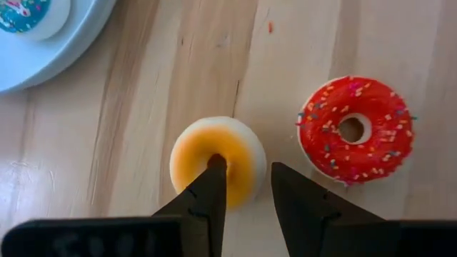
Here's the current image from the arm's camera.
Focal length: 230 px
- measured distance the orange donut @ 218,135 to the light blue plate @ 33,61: 12.3 centimetres
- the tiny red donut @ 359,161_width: 4.8 centimetres
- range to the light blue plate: 13.7 centimetres
